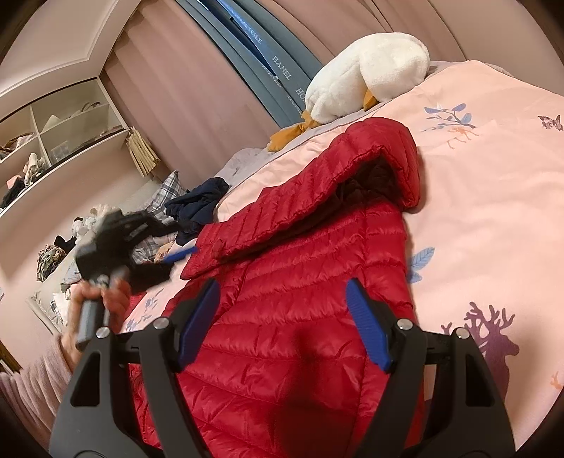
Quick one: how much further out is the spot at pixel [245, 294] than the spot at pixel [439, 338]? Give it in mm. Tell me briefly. It's 160 mm deeper.
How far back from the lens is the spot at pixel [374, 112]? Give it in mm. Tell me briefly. Maybe 462 mm.
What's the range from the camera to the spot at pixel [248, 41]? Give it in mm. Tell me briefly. It's 969 mm away.
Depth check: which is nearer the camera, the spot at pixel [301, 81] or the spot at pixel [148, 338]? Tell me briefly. It looks like the spot at pixel [148, 338] is nearer.
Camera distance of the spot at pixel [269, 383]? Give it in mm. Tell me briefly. Close to 117 mm.
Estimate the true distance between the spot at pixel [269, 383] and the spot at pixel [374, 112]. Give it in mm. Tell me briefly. About 577 mm apart.
